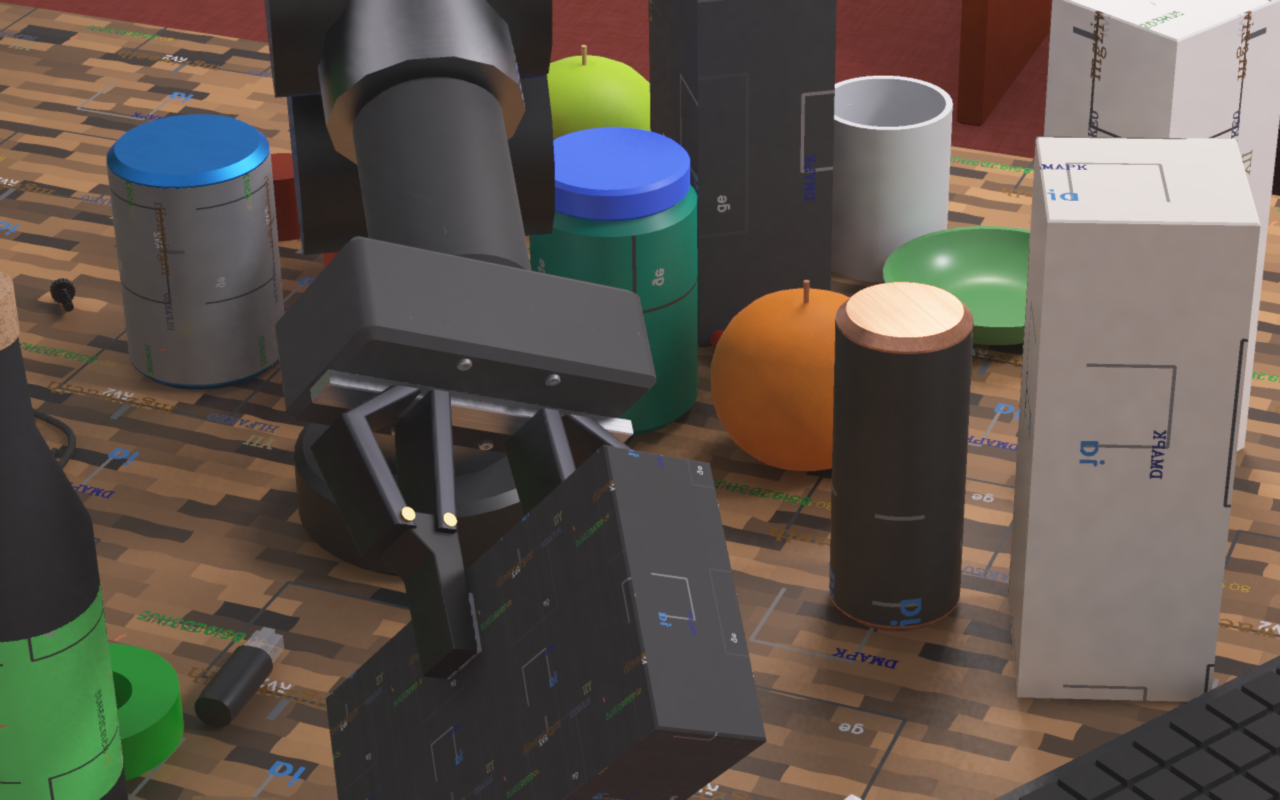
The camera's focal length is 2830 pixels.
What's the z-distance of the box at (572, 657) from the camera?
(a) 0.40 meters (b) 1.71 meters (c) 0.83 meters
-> c
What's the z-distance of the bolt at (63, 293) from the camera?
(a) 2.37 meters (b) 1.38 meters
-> b
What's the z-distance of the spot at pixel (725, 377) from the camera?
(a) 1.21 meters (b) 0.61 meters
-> a
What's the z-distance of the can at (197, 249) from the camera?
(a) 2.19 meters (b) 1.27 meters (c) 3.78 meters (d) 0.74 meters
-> b
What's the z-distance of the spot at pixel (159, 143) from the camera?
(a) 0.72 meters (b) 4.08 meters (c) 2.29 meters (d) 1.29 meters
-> d
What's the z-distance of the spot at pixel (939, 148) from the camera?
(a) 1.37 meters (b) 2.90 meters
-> a
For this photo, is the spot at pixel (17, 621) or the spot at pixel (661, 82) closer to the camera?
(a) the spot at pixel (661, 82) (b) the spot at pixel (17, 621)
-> b
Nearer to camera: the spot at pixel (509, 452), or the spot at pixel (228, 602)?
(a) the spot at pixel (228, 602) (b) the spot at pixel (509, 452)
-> b
